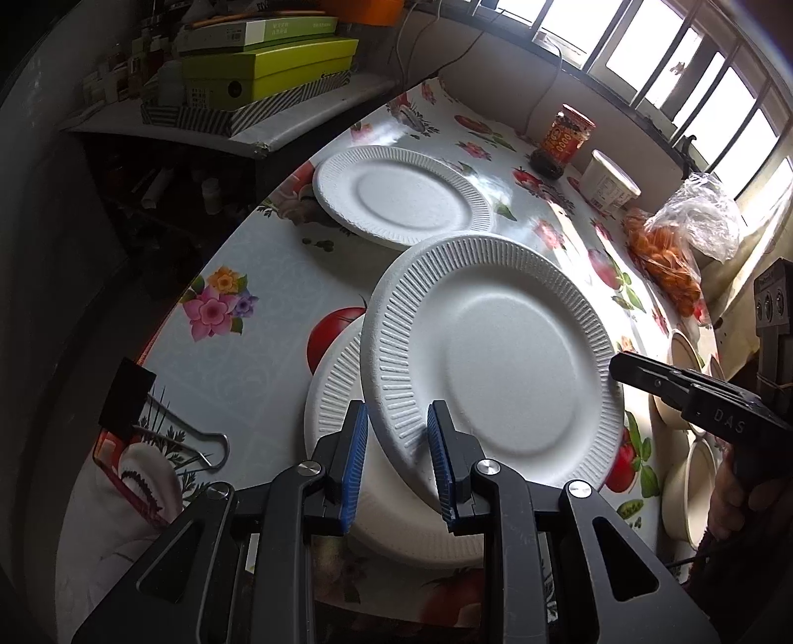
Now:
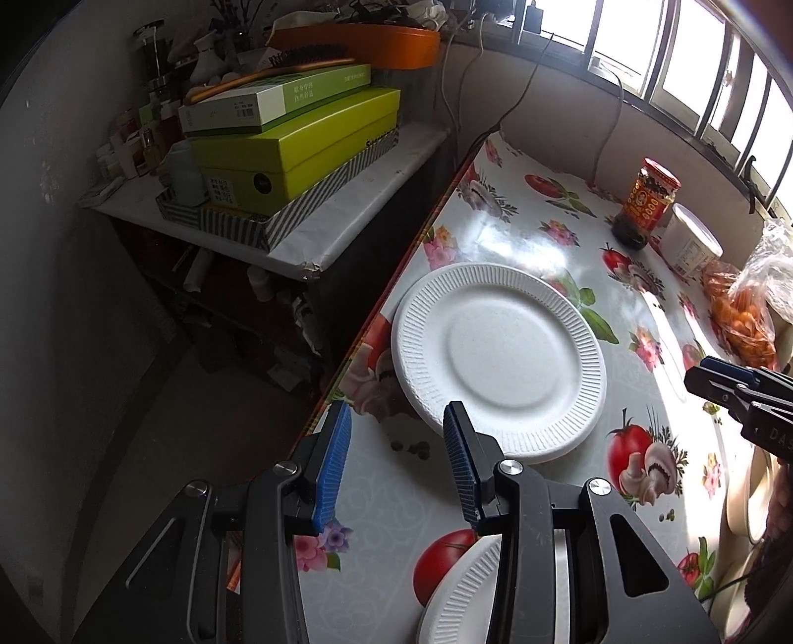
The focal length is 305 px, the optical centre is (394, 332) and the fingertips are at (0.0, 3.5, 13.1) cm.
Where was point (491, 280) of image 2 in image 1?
[401, 158]
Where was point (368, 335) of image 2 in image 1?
[296, 171]
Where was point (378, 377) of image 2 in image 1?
[300, 198]
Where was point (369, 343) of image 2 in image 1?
[297, 175]
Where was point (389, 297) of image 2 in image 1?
[317, 153]
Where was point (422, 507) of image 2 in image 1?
[321, 282]
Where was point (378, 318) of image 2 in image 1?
[307, 164]
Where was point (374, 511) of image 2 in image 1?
[280, 283]
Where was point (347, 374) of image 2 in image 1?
[276, 190]
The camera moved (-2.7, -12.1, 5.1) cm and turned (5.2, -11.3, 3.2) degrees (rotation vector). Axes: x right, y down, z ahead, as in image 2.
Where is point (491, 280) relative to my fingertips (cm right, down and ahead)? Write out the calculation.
In image 1: (401, 158)
Lens distortion: too large to triangulate
Depth ≈ 25.9 cm
Right of the camera ≈ 8.6 cm
Down from the camera ≈ -4.6 cm
From the fingertips = (right, down, depth) − fingertips = (8.6, -4.6, 25.9) − (0.0, 3.5, 13.1) = (8.6, -8.1, 12.8) cm
Between the fingers? no
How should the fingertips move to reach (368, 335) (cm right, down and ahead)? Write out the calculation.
In image 1: (296, 171)
Lens distortion: too large to triangulate
Depth ≈ 21.2 cm
Right of the camera = (x − centre x) × depth ÷ focal length = (368 − 394) × 21.2 ÷ 305 = -1.8 cm
Down from the camera = (y − centre y) × depth ÷ focal length = (335 − 332) × 21.2 ÷ 305 = 0.2 cm
From the fingertips = (right, down, depth) − fingertips = (-1.8, 0.2, 21.2) − (0.0, 3.5, 13.1) = (-1.8, -3.3, 8.1) cm
Between the fingers? no
